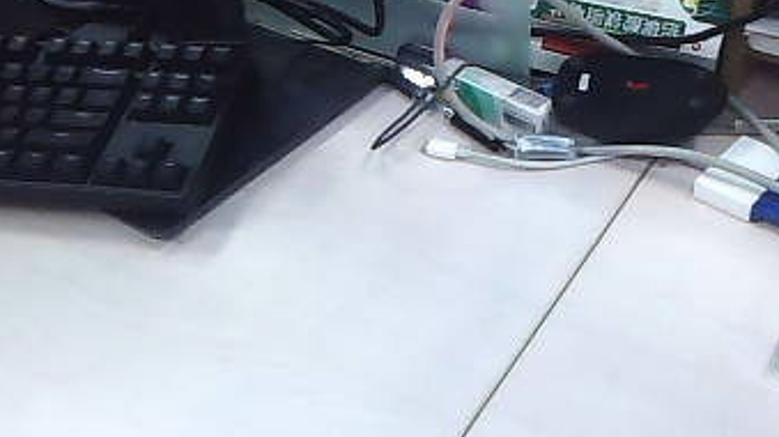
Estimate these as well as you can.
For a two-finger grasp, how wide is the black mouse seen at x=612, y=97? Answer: 5.8 cm
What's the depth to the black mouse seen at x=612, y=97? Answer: 67.5 cm
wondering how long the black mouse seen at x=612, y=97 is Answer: 10.5 cm
